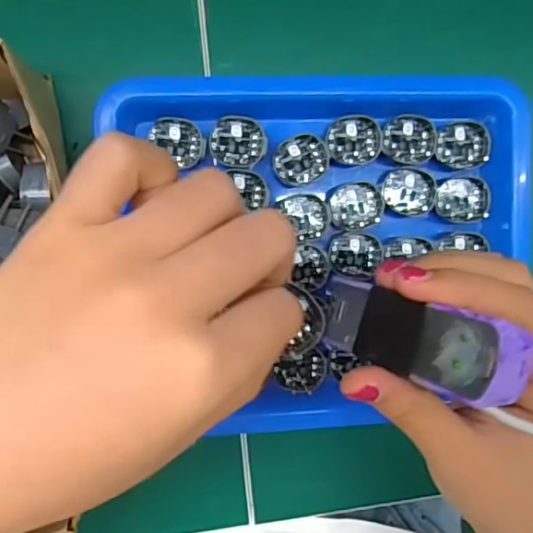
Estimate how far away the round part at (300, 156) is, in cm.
28.3
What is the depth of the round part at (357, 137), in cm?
28.4
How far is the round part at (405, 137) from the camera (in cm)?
28.6
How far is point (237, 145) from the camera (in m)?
0.275
